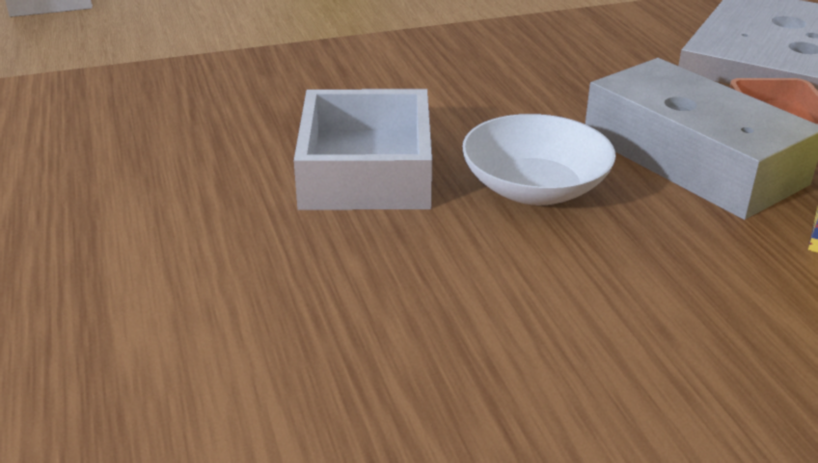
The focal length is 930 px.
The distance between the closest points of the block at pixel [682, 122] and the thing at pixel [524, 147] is 2.7 centimetres.
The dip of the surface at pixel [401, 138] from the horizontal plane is 0 degrees.
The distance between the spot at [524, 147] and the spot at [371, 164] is 10.5 centimetres.
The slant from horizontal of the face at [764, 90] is 90 degrees.
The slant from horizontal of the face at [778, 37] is 0 degrees.
